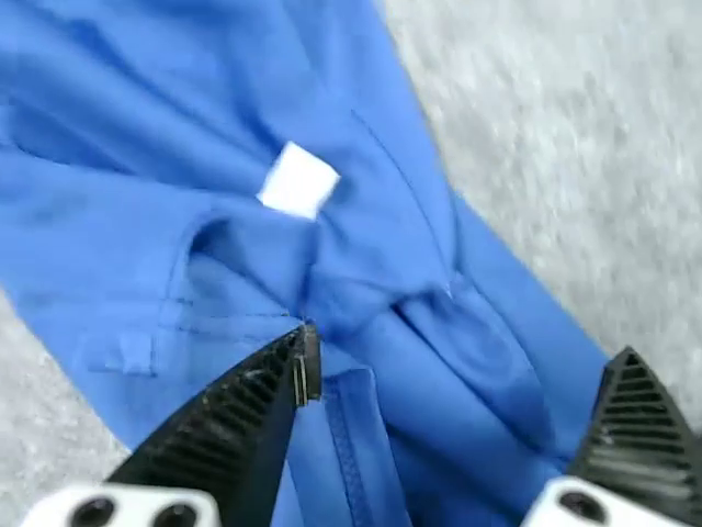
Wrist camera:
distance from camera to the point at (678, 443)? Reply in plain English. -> The point at (678, 443) has a depth from the camera of 8.4 cm.
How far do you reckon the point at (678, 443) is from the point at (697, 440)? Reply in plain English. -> As the crow flies, the point at (678, 443) to the point at (697, 440) is 0.3 cm.
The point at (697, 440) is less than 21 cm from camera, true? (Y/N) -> Y.
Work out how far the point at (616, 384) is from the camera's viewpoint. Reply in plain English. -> The estimated depth of the point at (616, 384) from the camera is 9.9 cm.
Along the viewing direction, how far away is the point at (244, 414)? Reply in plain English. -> Seen from the camera, the point at (244, 414) lies at a depth of 9.6 cm.
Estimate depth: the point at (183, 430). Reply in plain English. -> Measured from the camera, the point at (183, 430) is 9.0 cm away.
